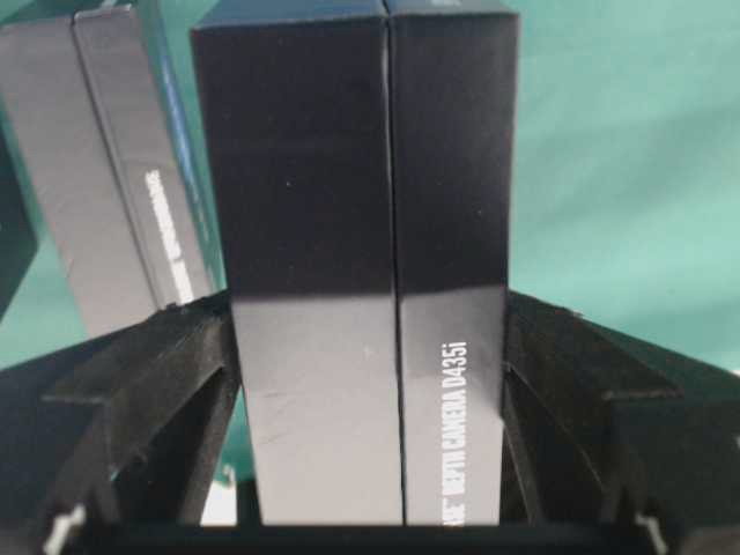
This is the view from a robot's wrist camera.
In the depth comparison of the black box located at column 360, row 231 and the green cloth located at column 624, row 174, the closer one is the black box.
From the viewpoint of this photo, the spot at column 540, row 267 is 45 cm away.
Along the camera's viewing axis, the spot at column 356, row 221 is 13 cm out.
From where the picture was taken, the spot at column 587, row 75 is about 40 cm away.
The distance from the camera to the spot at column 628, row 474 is 9 cm.
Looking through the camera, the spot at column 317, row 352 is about 14 cm away.
